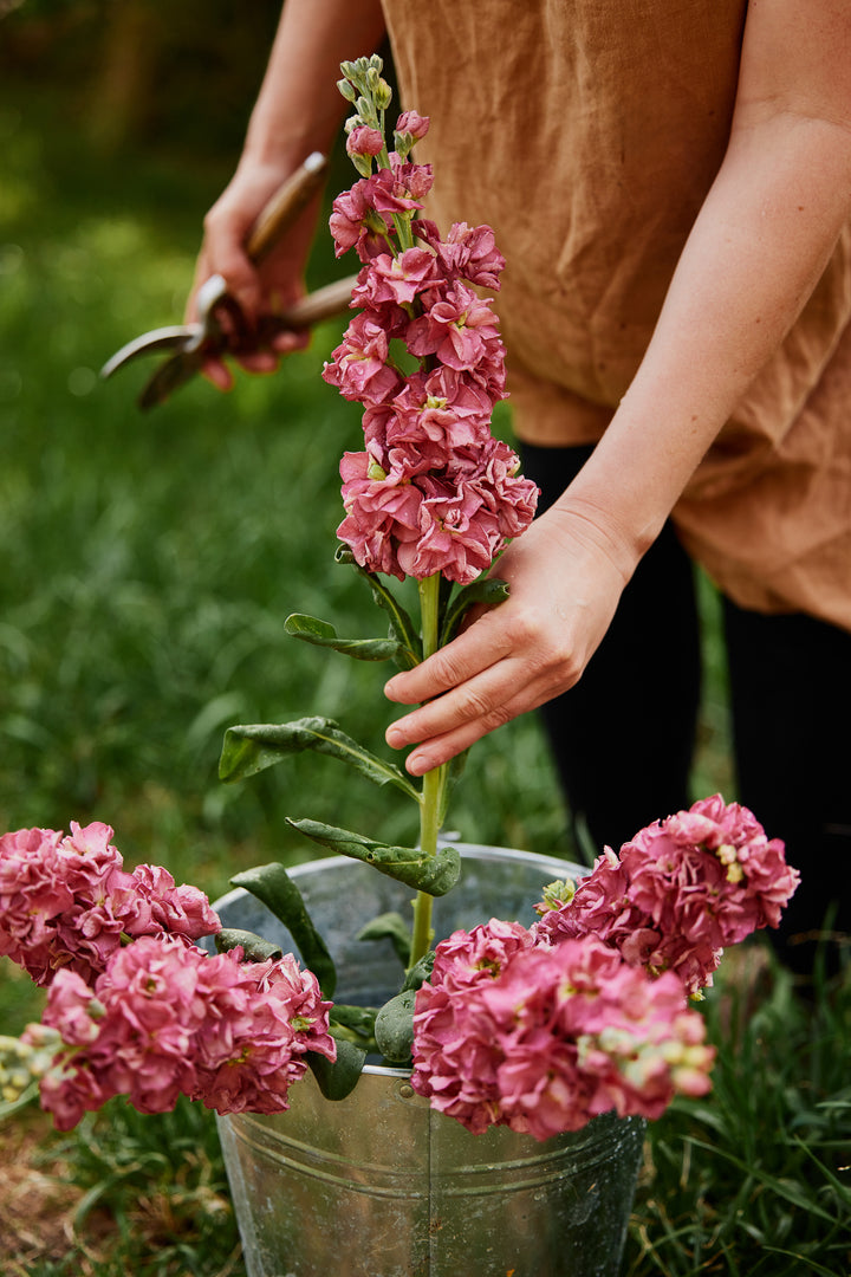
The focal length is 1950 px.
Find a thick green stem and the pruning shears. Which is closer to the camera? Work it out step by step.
Thick green stem: at (430, 777), depth: about 94.2 cm
Pruning shears: at (228, 312), depth: about 128.8 cm
Depths: 94.2 < 128.8
Closer: thick green stem
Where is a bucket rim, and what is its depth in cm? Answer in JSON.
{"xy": [463, 850], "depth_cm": 111.0}
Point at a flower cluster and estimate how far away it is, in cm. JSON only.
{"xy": [446, 393], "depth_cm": 84.8}
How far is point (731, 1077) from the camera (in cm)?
116.9
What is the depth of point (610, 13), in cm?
93.8
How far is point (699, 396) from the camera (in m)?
0.912
